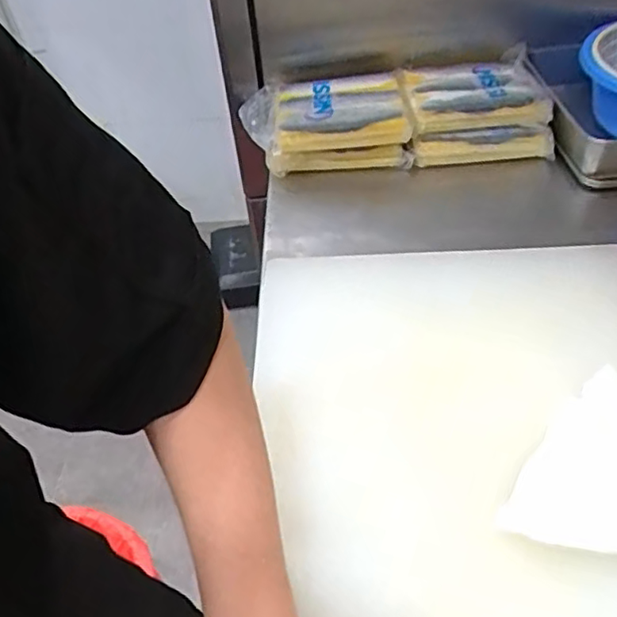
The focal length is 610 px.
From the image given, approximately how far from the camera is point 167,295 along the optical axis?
1.013 ft

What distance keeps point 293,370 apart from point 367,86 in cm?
46.5

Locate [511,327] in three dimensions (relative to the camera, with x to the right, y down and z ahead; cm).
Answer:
(19.0, 1.8, 56.5)

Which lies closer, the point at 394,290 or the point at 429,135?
the point at 394,290

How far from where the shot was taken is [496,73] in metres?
0.890

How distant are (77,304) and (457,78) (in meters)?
0.783

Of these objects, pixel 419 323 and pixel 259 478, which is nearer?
pixel 259 478

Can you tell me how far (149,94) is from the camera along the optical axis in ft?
3.611

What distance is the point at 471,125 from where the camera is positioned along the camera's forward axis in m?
0.848

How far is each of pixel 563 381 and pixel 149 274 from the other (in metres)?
0.376

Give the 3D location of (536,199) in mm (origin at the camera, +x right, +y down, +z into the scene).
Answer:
(312, -149, 828)

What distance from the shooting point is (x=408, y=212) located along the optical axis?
0.836m

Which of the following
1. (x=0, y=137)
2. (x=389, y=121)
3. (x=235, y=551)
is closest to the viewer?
(x=0, y=137)

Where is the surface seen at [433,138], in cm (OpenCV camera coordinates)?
(17.1, -23.2, 82.7)

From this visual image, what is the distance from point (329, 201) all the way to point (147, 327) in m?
0.603

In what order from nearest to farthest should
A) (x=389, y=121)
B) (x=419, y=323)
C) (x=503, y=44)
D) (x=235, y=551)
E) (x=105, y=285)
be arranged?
1. (x=105, y=285)
2. (x=235, y=551)
3. (x=419, y=323)
4. (x=389, y=121)
5. (x=503, y=44)

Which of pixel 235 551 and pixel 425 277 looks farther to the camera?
pixel 425 277

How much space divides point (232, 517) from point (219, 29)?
70.0cm

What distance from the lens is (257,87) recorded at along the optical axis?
2.927 feet

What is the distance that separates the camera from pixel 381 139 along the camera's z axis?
825 millimetres

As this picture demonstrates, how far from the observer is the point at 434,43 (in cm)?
96.5

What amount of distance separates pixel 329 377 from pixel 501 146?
1.490 ft

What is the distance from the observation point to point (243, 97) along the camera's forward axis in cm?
89.4
